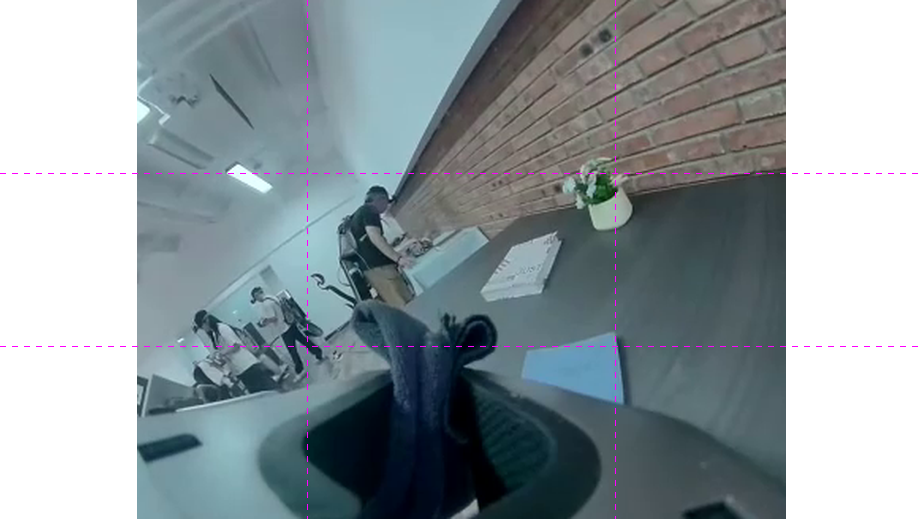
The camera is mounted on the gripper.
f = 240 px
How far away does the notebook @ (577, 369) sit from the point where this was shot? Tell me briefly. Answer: The notebook @ (577, 369) is at a depth of 0.32 metres.
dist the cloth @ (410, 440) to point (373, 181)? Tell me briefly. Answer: The cloth @ (410, 440) and point (373, 181) are 3.63 metres apart.
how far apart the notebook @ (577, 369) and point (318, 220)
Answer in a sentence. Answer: The distance of the notebook @ (577, 369) from point (318, 220) is about 4.93 metres.
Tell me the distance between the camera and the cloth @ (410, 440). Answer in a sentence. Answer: The estimated depth of the cloth @ (410, 440) from the camera is 0.08 metres.
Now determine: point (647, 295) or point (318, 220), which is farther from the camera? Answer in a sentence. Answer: Between point (647, 295) and point (318, 220), the object deeper in the scene is point (318, 220).
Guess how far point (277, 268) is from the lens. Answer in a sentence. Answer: In this image, the depth of point (277, 268) is roughly 3.88 metres.
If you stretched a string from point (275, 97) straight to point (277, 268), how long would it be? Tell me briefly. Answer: As the crow flies, point (275, 97) to point (277, 268) is 3.26 metres.
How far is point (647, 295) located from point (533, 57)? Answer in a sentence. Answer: The real-world distance between point (647, 295) and point (533, 57) is approximately 0.76 metres.
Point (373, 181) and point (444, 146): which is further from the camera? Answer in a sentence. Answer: Out of point (373, 181) and point (444, 146), the one further from the camera is point (373, 181).
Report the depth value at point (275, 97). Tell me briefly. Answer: Point (275, 97) has a depth from the camera of 1.87 metres.
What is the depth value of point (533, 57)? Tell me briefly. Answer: The distance between the lens and point (533, 57) is 0.63 metres.
